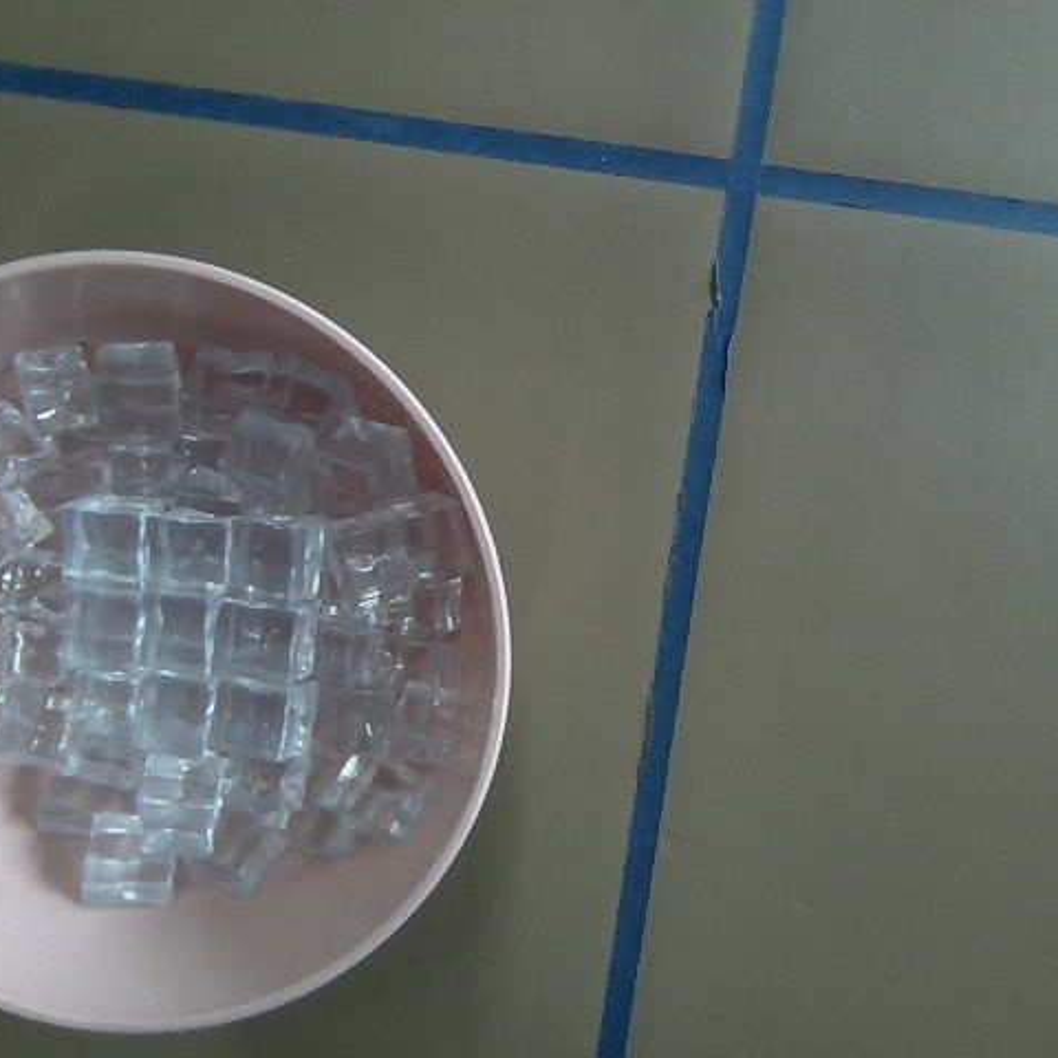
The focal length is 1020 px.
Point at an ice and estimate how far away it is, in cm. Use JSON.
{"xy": [126, 871], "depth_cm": 30.7}
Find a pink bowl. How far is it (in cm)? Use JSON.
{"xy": [5, 935], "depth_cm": 28.7}
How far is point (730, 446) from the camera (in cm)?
34.7
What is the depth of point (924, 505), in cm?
34.6
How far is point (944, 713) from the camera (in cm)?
35.1
